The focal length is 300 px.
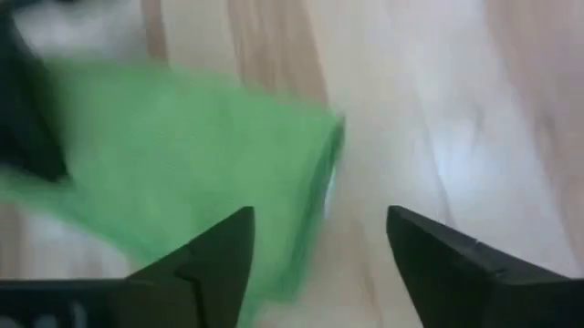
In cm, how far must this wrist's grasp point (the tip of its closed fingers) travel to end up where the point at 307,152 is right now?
5.5

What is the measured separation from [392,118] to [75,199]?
0.640ft

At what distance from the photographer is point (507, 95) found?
144 mm

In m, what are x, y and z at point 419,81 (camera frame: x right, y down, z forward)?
(0.066, -0.043, 0.153)

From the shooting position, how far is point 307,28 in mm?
170

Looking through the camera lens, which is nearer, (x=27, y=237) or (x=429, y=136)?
(x=429, y=136)

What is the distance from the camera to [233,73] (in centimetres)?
17.6

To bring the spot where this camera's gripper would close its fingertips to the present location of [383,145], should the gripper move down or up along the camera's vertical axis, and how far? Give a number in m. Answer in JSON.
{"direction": "up", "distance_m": 0.029}

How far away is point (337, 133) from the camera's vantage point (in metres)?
0.157

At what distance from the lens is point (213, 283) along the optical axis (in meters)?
0.064

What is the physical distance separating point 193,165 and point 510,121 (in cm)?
16.6

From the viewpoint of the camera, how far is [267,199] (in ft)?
0.522

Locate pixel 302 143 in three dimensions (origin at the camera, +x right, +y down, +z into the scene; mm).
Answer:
(5, -12, 160)

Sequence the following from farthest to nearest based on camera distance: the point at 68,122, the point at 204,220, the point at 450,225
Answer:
the point at 68,122 > the point at 204,220 > the point at 450,225

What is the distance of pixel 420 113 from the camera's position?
151mm

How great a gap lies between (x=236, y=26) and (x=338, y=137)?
9.4 centimetres

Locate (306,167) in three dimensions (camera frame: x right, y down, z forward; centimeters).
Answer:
(0.7, 0.1, 15.7)

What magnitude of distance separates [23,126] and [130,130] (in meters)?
0.052

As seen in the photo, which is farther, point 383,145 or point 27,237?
point 27,237

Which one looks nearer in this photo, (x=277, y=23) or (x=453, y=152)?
(x=453, y=152)

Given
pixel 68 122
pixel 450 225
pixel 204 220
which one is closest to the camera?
pixel 450 225

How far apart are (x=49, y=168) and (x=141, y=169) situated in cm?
5.4

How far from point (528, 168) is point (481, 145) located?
0.023m

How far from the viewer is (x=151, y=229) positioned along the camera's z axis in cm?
17.0

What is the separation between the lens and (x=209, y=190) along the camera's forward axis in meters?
0.167

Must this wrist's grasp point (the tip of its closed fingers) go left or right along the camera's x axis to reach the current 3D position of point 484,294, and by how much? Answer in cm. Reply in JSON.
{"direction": "right", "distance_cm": 2.8}

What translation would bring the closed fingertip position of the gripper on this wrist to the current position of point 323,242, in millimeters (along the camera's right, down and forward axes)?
(5, 21, 42)
